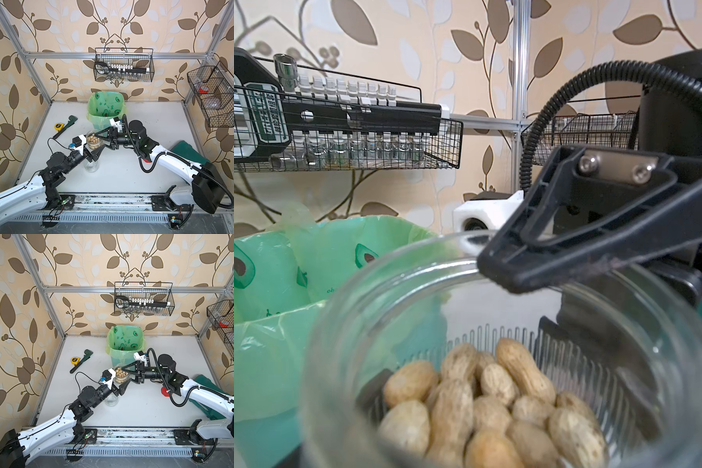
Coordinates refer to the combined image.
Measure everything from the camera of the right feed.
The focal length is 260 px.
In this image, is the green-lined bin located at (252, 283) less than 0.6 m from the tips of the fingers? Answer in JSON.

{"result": true}

